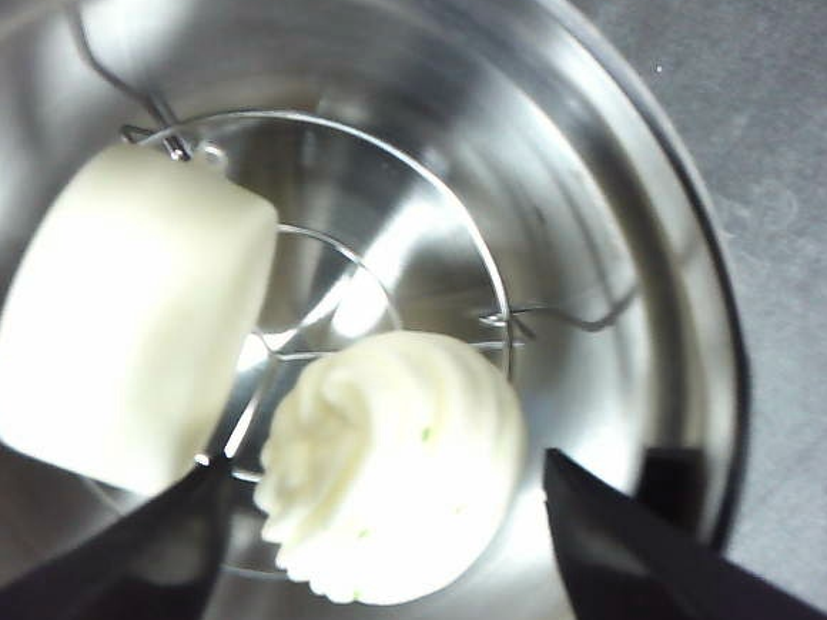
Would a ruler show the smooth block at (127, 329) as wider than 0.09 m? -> no
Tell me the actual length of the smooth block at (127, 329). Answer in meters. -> 0.056 m
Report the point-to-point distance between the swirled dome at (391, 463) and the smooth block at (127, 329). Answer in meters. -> 0.050 m
